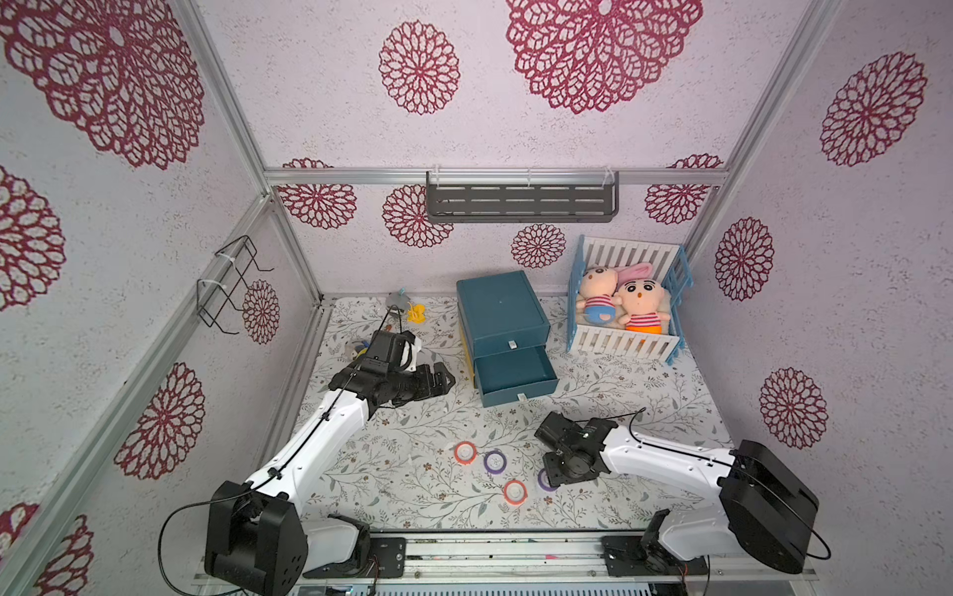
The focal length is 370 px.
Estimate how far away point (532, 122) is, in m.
0.87
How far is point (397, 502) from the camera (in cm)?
83.1
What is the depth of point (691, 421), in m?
0.95
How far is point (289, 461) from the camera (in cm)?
45.6
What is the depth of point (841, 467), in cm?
68.9
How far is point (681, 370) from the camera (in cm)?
105.8
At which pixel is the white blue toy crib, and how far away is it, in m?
(670, 265), 1.134 m
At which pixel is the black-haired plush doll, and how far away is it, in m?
(639, 293), 1.031 m
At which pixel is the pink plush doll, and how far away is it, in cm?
(598, 284), 107.3 cm
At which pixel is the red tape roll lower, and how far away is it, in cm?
(515, 493), 83.9 cm
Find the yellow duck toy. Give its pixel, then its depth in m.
(416, 314), 1.170 m
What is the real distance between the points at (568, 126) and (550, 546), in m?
0.95
